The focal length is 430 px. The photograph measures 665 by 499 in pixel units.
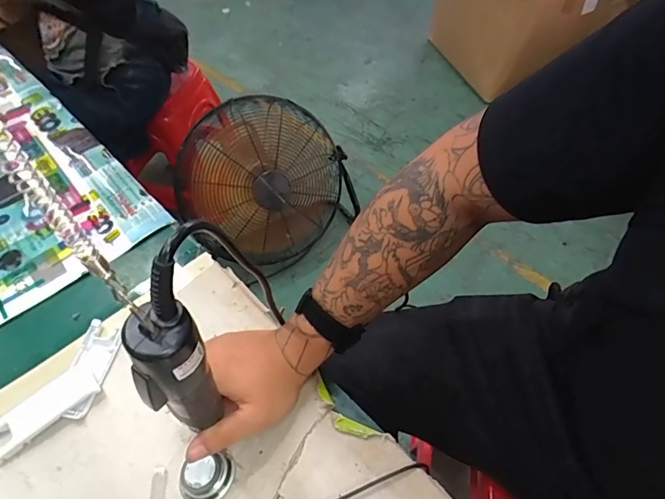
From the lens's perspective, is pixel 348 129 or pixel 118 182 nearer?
pixel 118 182

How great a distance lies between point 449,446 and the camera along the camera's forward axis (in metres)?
0.553

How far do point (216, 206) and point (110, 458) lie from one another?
3.023 feet

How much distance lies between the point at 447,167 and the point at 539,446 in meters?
0.323

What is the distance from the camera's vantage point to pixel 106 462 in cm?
42.2

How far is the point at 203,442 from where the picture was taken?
1.183 ft

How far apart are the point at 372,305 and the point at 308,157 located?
1.039 metres

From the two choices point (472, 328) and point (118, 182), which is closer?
point (472, 328)

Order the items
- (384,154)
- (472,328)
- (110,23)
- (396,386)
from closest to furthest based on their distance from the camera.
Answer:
1. (472,328)
2. (396,386)
3. (110,23)
4. (384,154)

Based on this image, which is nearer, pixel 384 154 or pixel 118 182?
pixel 118 182

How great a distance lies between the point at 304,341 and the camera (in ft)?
1.322

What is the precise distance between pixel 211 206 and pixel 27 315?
2.516 ft

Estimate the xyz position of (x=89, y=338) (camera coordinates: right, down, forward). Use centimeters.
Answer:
(-27.2, 10.0, 49.5)

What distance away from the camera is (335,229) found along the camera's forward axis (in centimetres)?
156.9

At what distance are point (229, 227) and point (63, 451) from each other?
3.040 ft

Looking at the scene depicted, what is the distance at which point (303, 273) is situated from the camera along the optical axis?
4.990 ft

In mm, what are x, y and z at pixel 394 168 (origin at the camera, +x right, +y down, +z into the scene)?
(278, -355, 1876)

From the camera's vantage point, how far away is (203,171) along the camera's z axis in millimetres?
1218

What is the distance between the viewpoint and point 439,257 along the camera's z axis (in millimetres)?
377

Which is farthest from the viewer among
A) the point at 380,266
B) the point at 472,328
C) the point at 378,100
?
the point at 378,100

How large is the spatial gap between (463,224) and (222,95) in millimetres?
2300

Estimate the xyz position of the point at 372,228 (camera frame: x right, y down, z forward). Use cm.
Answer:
(3.6, -1.8, 37.2)

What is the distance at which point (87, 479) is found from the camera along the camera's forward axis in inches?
16.32
